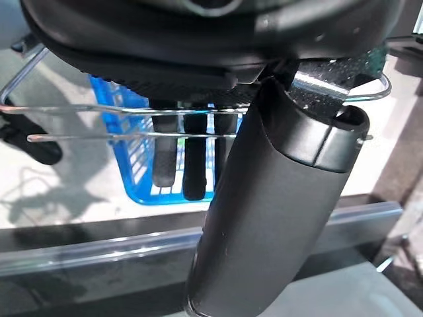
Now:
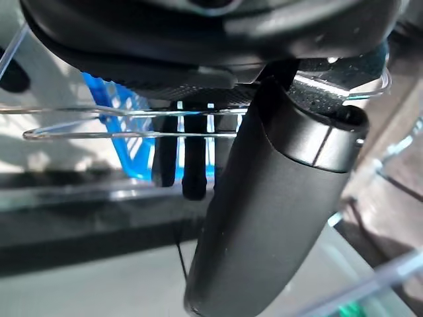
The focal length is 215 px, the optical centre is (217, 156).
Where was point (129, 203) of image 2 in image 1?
[145, 259]
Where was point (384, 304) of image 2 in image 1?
out of view
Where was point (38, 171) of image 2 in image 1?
[52, 224]
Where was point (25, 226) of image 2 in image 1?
[31, 289]
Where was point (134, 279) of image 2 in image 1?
out of view
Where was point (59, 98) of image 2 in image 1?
[75, 147]
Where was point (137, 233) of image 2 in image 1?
[154, 293]
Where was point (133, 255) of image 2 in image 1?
out of view
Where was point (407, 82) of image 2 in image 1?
out of view
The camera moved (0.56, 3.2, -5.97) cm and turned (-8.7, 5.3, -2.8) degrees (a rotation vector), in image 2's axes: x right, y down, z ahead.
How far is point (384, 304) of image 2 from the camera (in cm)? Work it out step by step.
Same point in image 1: out of view, so can't triangulate
Estimated depth ≈ 84.4 cm
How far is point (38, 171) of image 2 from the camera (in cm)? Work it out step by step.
Same point in image 1: (52, 224)
Lens distortion: small
Without the rotation = (52, 224) rotated by (8.7, -5.3, 2.8) degrees = (22, 185)
Parallax in x = 22 − 38 = -16 px
Pixels from centre = 22 − 217 = -195 px
Depth = (focal length × move right − pixels from centre × move ahead) / parallax = (215 × 0.56 − (-195) × (-5.97)) / (-16) = (120.4 − 1164.15) / (-16) = -1043.75 / (-16) = 65.2 cm
